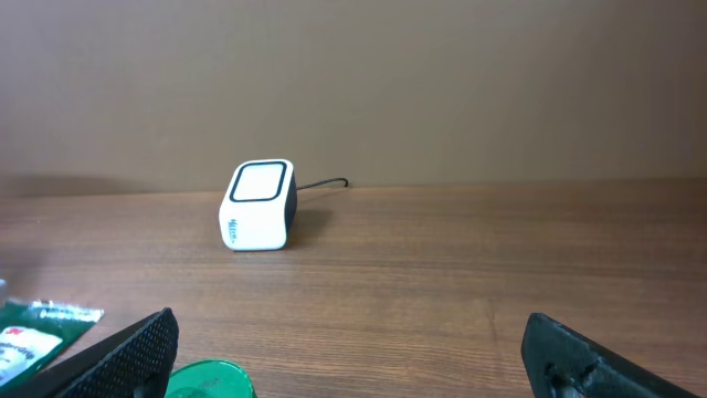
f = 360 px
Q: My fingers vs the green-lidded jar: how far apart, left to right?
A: left: 82 mm
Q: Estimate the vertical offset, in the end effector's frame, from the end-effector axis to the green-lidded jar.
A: down: 112 mm
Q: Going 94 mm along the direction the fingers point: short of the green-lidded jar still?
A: no
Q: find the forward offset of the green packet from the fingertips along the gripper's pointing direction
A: approximately 213 mm
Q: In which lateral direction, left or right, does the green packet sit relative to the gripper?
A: left
